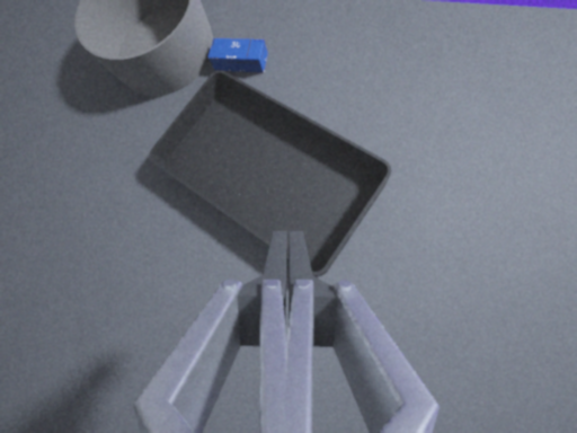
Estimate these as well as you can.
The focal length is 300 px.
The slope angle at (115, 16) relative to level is 87 degrees.
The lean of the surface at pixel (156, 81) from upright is 4 degrees.
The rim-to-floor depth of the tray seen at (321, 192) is 32 mm.
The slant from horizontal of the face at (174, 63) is 88 degrees.
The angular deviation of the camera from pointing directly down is 16 degrees.
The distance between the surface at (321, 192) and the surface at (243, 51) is 229 mm.
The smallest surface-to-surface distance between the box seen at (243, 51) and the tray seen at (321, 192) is 27 mm.
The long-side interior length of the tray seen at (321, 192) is 267 mm.
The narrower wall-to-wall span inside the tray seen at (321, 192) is 148 mm.
